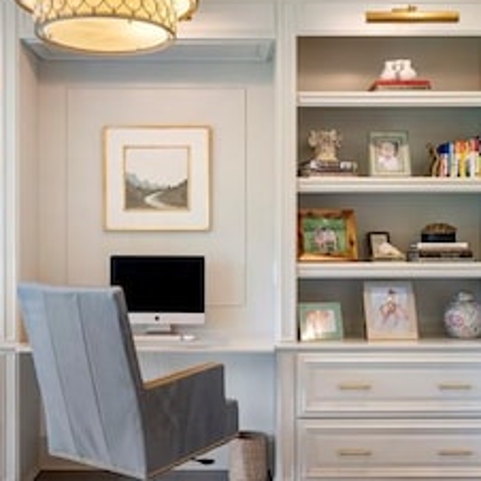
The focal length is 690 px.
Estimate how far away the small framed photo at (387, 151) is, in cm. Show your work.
Opposite edges: (389, 131), (389, 176)
Real span ~ 24.5 cm
Span in the image = 176 - 131 = 45 px
Depth = focal length * real span / span in the image = 690 * 24.5 / 45 = 375.7 cm
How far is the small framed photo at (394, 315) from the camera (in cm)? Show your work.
Opposite edges: (390, 282), (390, 341)
Real span ~ 31.2 cm
Span in the image = 341 - 282 = 59 px
Depth = focal length * real span / span in the image = 690 * 31.2 / 59 = 364.9 cm
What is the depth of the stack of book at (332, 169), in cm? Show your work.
Opposite edges: (298, 169), (358, 167)
Real span ~ 31.1 cm
Span in the image = sqrt((358 - 298)**2 + (169 - 167)**2) = 60 px
Depth = focal length * real span / span in the image = 690 * 31.1 / 60 = 357.6 cm
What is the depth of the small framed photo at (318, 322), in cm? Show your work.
Opposite edges: (298, 322), (343, 322)
Real span ~ 23.5 cm
Span in the image = 343 - 298 = 45 px
Depth = focal length * real span / span in the image = 690 * 23.5 / 45 = 360.3 cm
